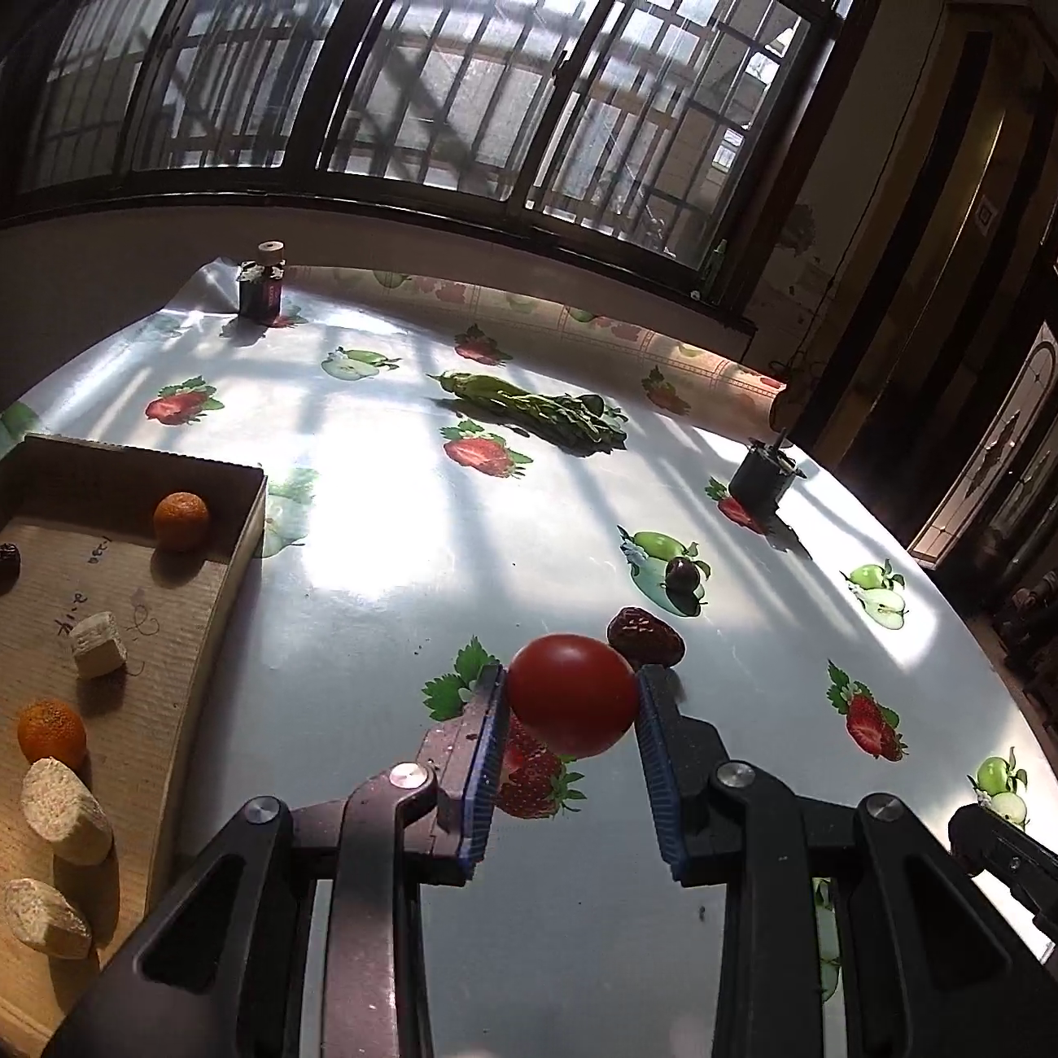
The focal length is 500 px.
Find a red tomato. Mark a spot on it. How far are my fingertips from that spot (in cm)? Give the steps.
Where the fingertips would meet: at (571, 678), depth ~ 13.1 cm
Red tomato: at (572, 688), depth ~ 10.6 cm
Forward = object depth - fingertip depth = 10.6 - 13.1 = -2.5 cm
Right of the fingertips ~ 0.0 cm
Down from the fingertips ~ -0.4 cm
Distance = sqrt(forward**2 + right**2 + down**2) = sqrt((-2.5)**2 + 0.0**2 + (-0.4)**2) = 2.5 cm
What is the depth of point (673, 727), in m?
0.093
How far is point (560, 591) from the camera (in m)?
0.301
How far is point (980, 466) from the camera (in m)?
2.065
